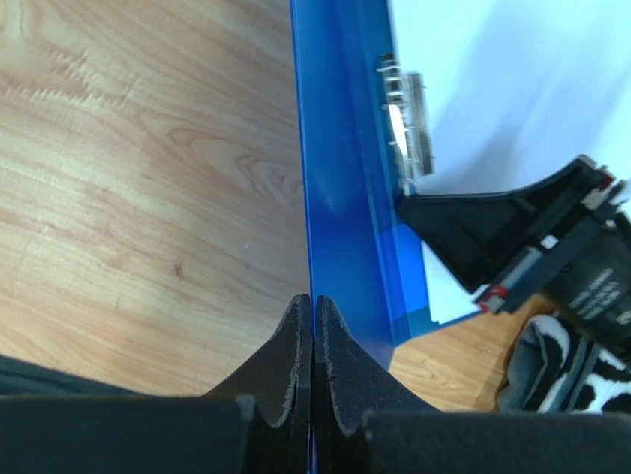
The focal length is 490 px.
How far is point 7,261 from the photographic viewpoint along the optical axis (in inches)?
11.03

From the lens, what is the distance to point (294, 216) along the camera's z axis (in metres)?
0.33

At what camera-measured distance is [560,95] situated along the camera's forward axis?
37.2 cm

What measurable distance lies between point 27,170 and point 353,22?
21.2 centimetres

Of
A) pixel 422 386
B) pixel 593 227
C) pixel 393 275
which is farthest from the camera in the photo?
pixel 422 386

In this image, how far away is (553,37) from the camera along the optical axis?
35.8 cm

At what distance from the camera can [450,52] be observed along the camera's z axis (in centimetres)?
33.5

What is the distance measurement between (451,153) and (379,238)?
0.269ft

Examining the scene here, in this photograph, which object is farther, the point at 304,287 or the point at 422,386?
the point at 422,386

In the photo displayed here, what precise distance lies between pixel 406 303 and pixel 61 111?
0.26m

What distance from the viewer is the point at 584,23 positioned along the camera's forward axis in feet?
1.20

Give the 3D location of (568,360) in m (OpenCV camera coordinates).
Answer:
(0.204, 0.100, 0.387)

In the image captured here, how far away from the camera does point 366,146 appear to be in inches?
12.89

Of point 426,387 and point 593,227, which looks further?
point 426,387

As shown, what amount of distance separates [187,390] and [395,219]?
188 mm

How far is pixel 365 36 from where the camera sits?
1.026 ft

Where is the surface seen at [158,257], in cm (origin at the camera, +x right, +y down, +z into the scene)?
(-9.9, 1.3, 30.7)

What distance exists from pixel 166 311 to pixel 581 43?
36.0 cm

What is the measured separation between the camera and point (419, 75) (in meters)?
0.33

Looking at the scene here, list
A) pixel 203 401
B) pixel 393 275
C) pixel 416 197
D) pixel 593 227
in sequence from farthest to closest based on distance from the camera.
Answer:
pixel 393 275
pixel 416 197
pixel 593 227
pixel 203 401

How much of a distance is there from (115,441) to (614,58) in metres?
0.45

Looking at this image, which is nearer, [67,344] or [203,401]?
[203,401]

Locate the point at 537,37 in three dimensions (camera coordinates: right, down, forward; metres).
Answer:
(0.161, -0.145, 0.354)
